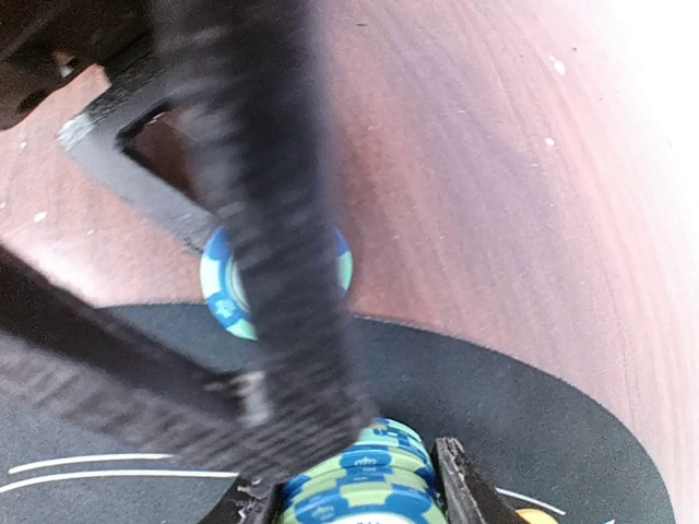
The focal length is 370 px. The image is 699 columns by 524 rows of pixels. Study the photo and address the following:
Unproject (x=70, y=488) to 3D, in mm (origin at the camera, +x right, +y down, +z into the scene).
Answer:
(-90, 72, 77)

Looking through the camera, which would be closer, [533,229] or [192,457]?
[192,457]

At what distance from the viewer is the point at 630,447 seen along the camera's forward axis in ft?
0.383

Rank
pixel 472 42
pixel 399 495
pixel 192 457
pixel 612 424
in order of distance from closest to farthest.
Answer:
1. pixel 192 457
2. pixel 399 495
3. pixel 612 424
4. pixel 472 42

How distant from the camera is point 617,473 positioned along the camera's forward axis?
11.3 centimetres

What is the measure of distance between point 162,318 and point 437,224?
0.090m

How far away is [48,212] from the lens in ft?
0.313

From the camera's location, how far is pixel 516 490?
104 millimetres

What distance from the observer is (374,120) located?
4.88 inches

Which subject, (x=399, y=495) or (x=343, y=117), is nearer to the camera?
(x=399, y=495)

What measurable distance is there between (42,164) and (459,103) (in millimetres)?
160

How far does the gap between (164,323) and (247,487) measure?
52 millimetres

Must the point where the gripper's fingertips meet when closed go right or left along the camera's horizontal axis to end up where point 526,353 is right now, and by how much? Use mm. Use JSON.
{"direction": "right", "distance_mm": 58}

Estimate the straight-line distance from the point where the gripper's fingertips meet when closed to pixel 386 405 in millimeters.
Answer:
18

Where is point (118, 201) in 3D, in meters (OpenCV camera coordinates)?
(-0.075, -0.018, 0.101)

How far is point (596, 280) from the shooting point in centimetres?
13.0

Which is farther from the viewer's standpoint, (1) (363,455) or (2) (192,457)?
(1) (363,455)

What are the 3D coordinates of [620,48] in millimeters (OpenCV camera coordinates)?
(181, -143, 178)

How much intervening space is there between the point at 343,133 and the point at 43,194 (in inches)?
4.29

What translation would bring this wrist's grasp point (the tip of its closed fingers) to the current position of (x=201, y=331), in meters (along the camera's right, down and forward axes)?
(-0.045, -0.034, 0.005)

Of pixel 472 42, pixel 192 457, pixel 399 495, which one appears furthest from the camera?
pixel 472 42

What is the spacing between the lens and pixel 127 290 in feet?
0.318

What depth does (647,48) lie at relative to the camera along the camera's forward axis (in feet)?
0.629

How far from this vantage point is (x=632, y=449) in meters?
0.117

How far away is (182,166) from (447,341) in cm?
10.0

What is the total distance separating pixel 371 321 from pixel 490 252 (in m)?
0.049

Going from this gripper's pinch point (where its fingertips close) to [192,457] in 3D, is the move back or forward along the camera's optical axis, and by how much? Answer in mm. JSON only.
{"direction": "back", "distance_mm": 56}
